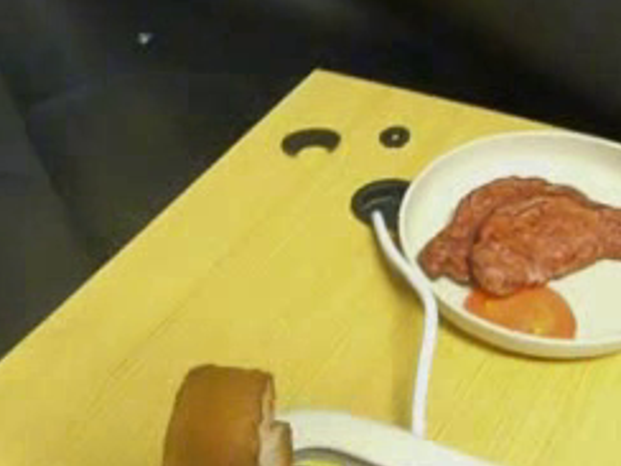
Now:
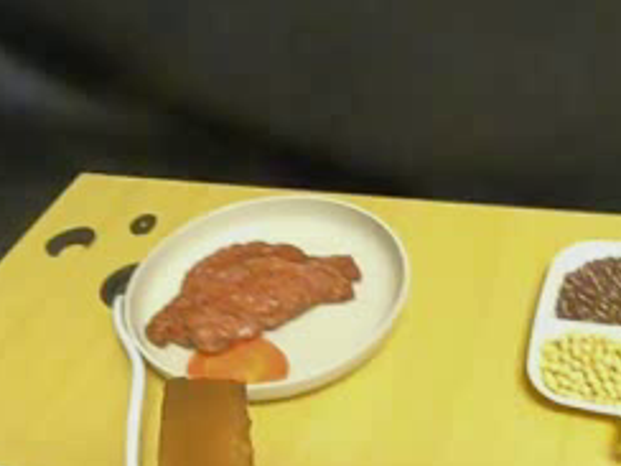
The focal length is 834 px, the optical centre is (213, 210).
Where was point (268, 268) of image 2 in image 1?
[559, 210]
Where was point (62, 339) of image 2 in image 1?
[308, 253]
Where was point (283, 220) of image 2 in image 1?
[568, 159]
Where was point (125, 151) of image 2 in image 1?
[365, 55]
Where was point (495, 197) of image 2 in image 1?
out of view
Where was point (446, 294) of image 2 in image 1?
out of view
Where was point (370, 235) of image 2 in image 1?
out of view
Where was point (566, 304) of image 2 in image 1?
out of view
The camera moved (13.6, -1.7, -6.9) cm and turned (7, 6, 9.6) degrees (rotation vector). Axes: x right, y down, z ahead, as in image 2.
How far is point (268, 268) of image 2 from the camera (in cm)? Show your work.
In image 1: (559, 210)
Lens distortion: too large to triangulate
Estimated depth ≈ 61.5 cm
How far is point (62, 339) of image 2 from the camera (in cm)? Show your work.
In image 1: (308, 253)
Lens distortion: too large to triangulate
Estimated depth ≈ 64.2 cm
